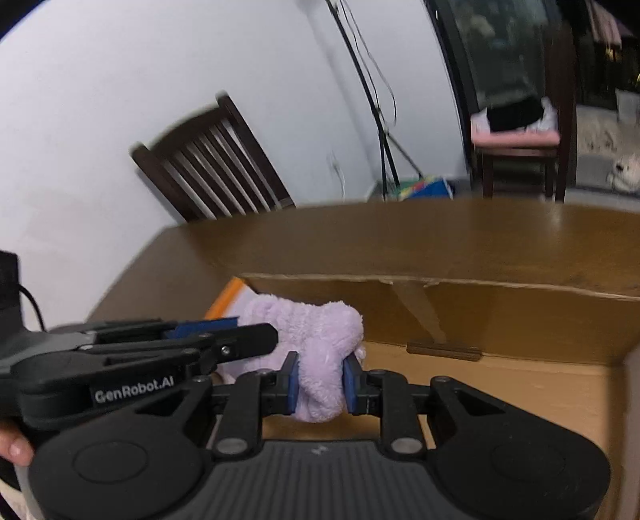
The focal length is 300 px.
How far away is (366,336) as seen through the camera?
238 millimetres

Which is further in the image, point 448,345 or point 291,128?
point 291,128

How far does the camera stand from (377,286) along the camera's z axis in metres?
0.196

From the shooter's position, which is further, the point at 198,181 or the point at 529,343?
the point at 198,181

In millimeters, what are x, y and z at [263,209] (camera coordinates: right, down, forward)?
(-190, -263, 945)

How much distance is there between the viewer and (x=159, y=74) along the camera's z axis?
0.602m

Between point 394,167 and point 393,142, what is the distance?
14.5 centimetres

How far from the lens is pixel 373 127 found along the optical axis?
1486 millimetres

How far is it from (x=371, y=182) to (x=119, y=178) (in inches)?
57.34

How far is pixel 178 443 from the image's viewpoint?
0.052m

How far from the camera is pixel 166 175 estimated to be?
2.082 ft

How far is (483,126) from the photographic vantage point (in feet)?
3.363

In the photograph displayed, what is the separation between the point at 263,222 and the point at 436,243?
0.950 feet

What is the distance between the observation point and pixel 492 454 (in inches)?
1.89

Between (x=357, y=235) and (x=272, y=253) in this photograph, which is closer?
(x=357, y=235)

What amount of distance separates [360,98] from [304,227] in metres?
1.371

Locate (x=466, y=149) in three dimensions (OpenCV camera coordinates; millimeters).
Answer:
(795, -763, 1351)
